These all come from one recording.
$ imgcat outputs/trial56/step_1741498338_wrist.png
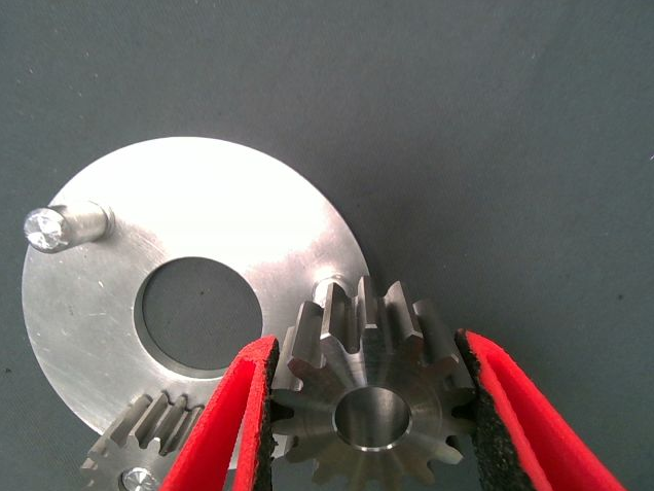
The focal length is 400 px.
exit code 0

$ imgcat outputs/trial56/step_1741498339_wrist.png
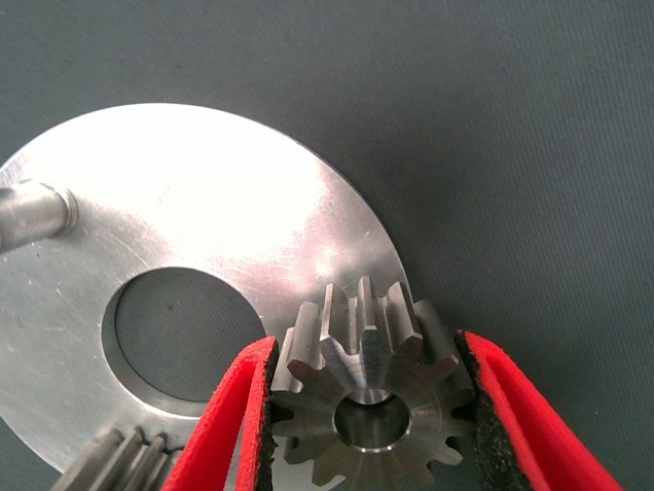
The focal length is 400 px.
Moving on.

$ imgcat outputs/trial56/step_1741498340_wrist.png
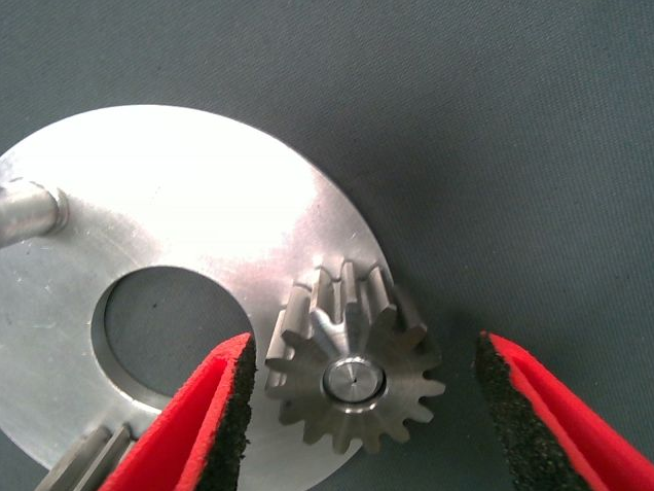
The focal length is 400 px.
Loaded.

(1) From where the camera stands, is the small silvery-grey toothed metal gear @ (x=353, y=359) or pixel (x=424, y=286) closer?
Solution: The small silvery-grey toothed metal gear @ (x=353, y=359)
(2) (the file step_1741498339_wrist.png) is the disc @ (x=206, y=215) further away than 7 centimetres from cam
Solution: Yes
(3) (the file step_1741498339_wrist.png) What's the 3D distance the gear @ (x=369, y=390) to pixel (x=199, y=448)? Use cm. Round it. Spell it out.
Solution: Four centimetres
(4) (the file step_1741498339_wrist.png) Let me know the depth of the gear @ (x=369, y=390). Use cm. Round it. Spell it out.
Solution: Eight centimetres
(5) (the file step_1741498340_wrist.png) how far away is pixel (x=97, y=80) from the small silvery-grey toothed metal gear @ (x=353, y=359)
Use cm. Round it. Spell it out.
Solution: Ten centimetres
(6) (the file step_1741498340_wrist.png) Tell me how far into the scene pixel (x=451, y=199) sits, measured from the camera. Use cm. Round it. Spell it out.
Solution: Eleven centimetres
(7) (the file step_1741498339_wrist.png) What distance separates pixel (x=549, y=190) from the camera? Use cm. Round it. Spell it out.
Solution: Eleven centimetres
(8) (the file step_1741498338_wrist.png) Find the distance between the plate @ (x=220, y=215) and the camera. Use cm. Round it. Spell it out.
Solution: Fourteen centimetres
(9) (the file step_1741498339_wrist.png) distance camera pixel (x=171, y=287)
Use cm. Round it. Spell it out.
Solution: Twelve centimetres
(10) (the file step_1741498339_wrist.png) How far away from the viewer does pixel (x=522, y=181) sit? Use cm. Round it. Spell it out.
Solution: Eleven centimetres
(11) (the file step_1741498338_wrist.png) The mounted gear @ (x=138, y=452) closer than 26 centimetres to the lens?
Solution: Yes
